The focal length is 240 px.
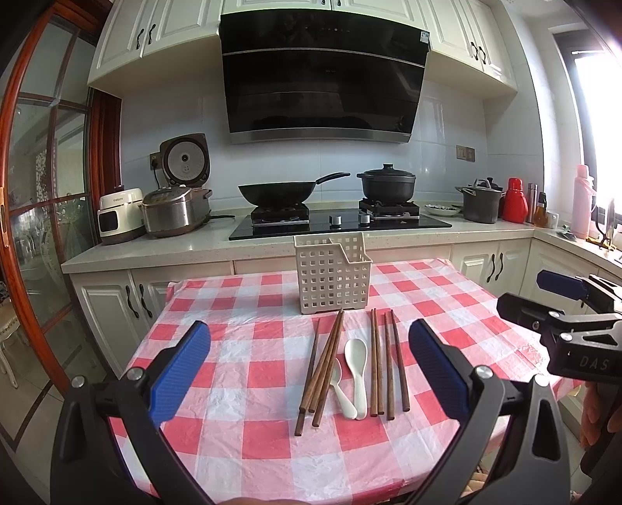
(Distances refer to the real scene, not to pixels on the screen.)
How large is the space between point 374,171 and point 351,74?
1.547 ft

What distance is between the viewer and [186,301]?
0.543m

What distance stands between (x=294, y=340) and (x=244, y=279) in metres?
0.310

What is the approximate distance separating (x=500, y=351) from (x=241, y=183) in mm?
1234

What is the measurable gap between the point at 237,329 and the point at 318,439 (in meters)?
0.277

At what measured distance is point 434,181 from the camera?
1.290 meters

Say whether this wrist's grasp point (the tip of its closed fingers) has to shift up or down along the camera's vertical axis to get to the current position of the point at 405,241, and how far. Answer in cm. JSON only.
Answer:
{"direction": "up", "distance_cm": 7.8}

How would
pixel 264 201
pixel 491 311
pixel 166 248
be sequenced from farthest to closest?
pixel 264 201
pixel 166 248
pixel 491 311

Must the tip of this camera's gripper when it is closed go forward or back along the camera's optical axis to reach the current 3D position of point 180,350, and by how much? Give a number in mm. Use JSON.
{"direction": "back", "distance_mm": 44}

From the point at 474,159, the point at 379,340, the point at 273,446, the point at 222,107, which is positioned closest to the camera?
the point at 273,446

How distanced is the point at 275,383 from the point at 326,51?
112.5 centimetres

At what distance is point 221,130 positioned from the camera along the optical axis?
105.9cm

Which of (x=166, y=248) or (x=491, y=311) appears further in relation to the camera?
(x=166, y=248)

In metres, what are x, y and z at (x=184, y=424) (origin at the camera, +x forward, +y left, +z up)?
(0.224, 0.165, -0.222)

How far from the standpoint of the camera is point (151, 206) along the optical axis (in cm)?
76.1

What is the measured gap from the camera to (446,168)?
126.8cm

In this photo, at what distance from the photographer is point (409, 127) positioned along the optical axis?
3.401 feet

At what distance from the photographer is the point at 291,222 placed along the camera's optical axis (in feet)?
2.874

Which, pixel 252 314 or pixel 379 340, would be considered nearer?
pixel 379 340

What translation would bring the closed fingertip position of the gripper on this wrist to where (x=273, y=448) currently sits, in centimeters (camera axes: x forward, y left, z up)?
(7.8, 4.1, -18.7)

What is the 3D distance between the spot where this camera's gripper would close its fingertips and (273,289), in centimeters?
48.4

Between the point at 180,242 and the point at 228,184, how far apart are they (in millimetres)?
525

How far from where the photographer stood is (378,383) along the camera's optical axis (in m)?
0.292

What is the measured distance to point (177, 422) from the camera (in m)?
0.226

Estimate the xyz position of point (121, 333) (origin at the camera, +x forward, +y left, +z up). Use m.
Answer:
(0.717, 0.769, -0.316)

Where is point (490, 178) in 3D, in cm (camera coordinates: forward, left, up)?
(104.3, -104.0, 44.8)

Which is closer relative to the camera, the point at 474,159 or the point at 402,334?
the point at 402,334
